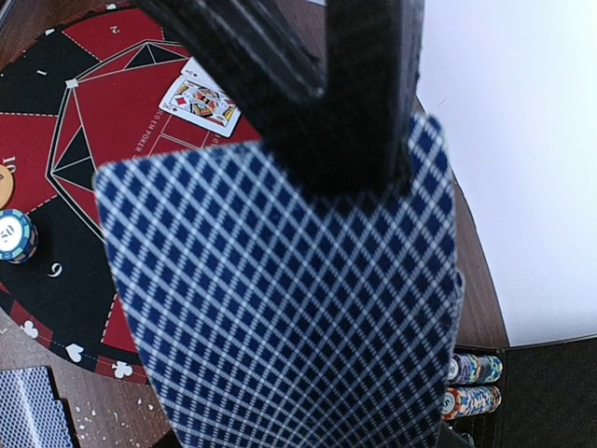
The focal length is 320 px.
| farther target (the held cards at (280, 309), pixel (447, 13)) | pixel (447, 13) |
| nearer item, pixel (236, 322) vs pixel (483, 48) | pixel (236, 322) |
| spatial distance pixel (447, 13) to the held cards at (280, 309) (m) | 0.68 |
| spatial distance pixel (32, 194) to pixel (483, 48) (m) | 0.68 |
